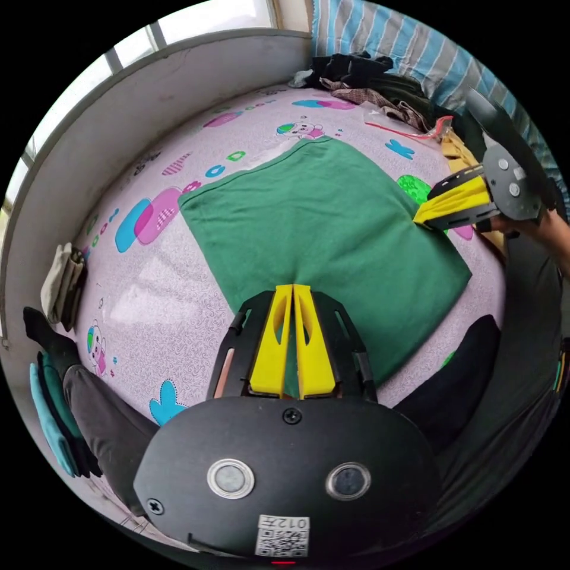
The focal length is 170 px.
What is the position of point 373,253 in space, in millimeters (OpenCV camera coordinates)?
(111, -48, 198)

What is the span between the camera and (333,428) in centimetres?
4.2

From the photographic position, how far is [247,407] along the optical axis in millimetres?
48

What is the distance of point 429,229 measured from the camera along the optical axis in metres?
0.196

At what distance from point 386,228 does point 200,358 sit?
1.039ft

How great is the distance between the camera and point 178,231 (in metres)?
0.254

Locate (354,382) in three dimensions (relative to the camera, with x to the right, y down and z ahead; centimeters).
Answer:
(2.8, 4.0, 6.2)

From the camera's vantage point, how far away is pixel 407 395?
160 millimetres

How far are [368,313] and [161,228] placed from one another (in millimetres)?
391

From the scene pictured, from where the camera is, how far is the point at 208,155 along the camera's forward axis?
1.062 feet

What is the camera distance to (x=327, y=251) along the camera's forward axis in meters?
0.204

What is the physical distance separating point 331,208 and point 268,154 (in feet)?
0.734

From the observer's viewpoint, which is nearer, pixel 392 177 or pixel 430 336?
pixel 430 336

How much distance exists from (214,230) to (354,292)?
0.222m

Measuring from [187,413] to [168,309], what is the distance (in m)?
0.230

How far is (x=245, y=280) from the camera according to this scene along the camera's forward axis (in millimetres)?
209

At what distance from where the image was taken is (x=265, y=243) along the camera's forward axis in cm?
21.9

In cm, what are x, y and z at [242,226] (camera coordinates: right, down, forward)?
(-6.7, -9.3, 22.8)

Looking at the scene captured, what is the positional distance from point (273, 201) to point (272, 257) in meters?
0.097

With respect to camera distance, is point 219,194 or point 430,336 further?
point 219,194
